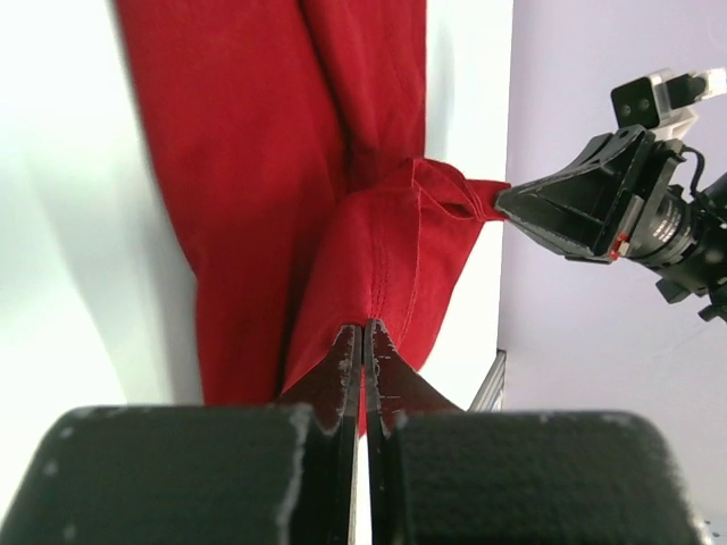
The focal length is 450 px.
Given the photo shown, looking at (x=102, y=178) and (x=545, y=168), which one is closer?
(x=102, y=178)

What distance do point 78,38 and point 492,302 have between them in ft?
2.088

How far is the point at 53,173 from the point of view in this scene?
13.8 centimetres

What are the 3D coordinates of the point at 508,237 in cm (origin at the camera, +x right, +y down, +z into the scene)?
(23.0, -5.6, 70.9)

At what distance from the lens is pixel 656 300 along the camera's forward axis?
25.43 inches

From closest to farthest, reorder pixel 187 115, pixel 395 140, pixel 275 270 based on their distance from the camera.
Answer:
pixel 187 115, pixel 275 270, pixel 395 140

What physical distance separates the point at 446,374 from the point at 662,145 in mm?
337

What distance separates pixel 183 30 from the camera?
0.163 meters

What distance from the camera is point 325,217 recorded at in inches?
9.99

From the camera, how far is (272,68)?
0.203 m

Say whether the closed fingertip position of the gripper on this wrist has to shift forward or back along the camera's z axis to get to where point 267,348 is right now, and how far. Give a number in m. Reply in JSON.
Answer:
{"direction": "forward", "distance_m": 0.078}

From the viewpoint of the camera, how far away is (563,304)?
0.722m

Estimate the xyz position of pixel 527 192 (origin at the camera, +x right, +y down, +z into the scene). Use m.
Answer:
(0.118, -0.058, 0.320)

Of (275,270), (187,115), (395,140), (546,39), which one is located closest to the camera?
(187,115)

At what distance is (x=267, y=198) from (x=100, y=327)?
3.61 inches

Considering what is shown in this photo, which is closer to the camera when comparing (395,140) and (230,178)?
(230,178)

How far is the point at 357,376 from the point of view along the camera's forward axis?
0.316 feet

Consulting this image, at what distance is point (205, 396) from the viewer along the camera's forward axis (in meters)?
0.205

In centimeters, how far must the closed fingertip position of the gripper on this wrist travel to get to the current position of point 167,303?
8.7

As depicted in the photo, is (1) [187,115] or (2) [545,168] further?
(2) [545,168]

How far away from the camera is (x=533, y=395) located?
0.832 meters

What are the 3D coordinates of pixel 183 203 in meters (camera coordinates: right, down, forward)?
(-0.073, -0.028, 0.179)

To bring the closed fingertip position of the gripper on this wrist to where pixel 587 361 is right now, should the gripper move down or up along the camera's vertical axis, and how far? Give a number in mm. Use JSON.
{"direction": "down", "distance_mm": 134}

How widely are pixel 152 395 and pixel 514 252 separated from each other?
2.077ft

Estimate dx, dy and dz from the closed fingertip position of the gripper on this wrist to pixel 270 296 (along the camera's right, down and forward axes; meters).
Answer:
(-0.046, -0.005, 0.076)

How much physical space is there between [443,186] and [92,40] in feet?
0.621

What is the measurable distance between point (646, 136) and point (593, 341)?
1.611 ft
